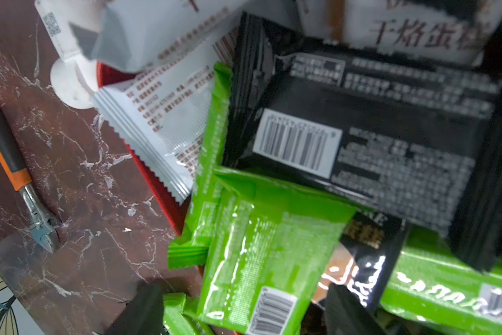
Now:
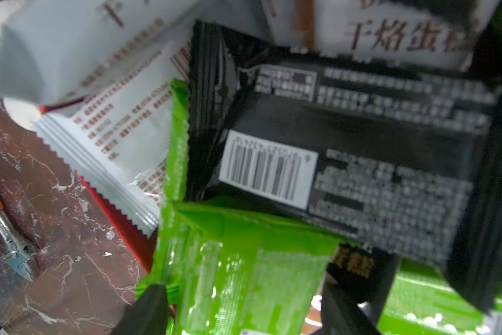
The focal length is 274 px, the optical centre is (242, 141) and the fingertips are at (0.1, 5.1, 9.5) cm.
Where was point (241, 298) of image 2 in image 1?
[265, 256]
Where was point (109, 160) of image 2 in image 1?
[153, 131]
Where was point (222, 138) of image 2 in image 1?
[257, 116]
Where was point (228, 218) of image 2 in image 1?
[259, 184]
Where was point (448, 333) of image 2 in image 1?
[446, 305]
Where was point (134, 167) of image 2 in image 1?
[174, 139]
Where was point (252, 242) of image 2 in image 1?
[279, 206]
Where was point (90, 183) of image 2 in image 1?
[135, 151]
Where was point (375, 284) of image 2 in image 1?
[384, 253]
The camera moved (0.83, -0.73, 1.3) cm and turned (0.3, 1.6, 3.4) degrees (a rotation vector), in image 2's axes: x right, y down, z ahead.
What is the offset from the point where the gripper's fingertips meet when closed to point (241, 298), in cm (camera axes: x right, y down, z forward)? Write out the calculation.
Match in image 1: (265, 256)
Lens distortion: small
Corrected for the turn = (265, 256) rotated by (-0.3, -1.6, -3.4) degrees = (264, 256)
Shift in y = 256 - 298 = -42 px
Pixels from centre = 256 - 141 = 115 px
Depth = (focal length * move down - pixels from centre * move ahead) / shift = (274 * (-0.73) - 115 * 1.3) / (-42) = (-200.02 - 149.5) / (-42) = -349.52 / (-42) = 8.3 cm
Right of the camera: about 0.0 cm
Down from the camera: about 4.4 cm
From the fingertips = (right, down, depth) - fingertips = (0.0, 4.4, 8.3) - (0.1, 5.1, 9.5) = (-0.1, -0.7, -1.2) cm
Is that point where the fingertips would close? maybe
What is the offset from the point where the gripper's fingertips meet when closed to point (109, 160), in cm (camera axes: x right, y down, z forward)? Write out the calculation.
Match in image 1: (153, 131)
Lens distortion: small
Corrected for the turn = (153, 131) rotated by (-0.3, -1.6, -3.4) degrees = (144, 138)
Shift in x = 144 - 109 = 35 px
Pixels from centre = 144 - 242 = -98 px
Depth = (focal length * move right - pixels from centre * move ahead) / shift = (274 * 0.83 - (-98) * 1.3) / 35 = (227.42 - (-127.4)) / 35 = 354.82 / 35 = 10.1 cm
Right of the camera = (x - centre x) * depth / focal length = (109 - 242) * 10.1 / 274 = -4.9 cm
Down from the camera = (y - centre y) * depth / focal length = (160 - 141) * 10.1 / 274 = 0.7 cm
From the fingertips = (right, down, depth) - fingertips = (-4.9, 0.7, 10.1) - (0.1, 5.1, 9.5) = (-5.0, -4.4, 0.6) cm
Is that point where the fingertips would close? no
